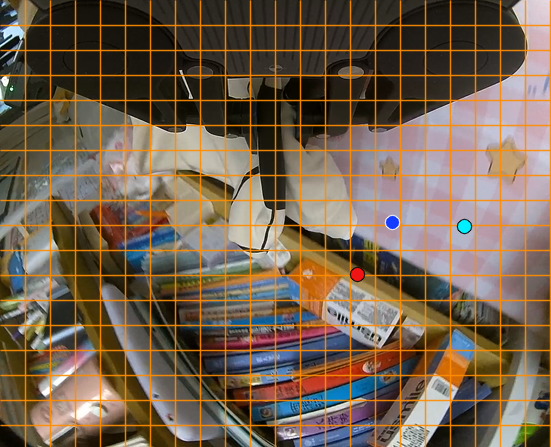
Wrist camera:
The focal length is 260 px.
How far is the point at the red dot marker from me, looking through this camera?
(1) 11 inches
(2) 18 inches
(1)
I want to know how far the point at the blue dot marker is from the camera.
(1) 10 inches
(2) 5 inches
(1)
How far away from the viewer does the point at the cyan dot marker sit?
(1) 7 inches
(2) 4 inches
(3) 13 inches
(1)
